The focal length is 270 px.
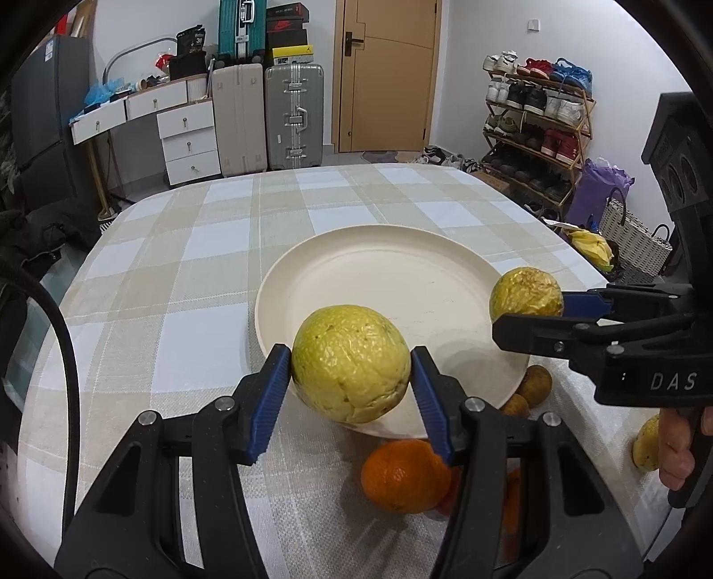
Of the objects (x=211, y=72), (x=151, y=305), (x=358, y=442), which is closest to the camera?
(x=358, y=442)

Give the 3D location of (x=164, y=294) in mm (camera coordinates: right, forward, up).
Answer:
(-199, 247, -16)

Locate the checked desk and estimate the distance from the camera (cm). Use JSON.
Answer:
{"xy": [178, 267], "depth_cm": 28.1}

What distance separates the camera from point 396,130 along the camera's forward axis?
2.383m

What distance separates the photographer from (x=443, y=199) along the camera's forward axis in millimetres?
461

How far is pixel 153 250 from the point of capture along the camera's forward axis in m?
0.307

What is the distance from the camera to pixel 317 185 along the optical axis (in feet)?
1.541

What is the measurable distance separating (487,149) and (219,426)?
2.498 metres

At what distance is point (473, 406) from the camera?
0.233 ft

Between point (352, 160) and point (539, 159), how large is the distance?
5.043 feet

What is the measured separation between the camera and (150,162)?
1626 mm

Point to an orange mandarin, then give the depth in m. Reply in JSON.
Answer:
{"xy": [401, 479], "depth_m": 0.105}

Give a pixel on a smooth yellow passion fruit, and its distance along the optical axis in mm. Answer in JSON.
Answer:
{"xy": [351, 363], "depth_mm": 98}

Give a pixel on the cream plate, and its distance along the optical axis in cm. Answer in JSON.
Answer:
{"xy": [312, 267], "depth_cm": 27.1}

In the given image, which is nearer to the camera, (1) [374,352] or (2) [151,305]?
(1) [374,352]

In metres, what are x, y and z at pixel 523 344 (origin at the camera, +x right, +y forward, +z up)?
(0.088, 0.115, -0.033)

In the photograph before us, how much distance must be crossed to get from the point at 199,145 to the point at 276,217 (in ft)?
5.520

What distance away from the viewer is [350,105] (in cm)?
210.2

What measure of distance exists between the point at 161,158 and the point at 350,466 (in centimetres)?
239.6

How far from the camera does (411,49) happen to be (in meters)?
1.820

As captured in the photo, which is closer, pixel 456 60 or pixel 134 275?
pixel 134 275
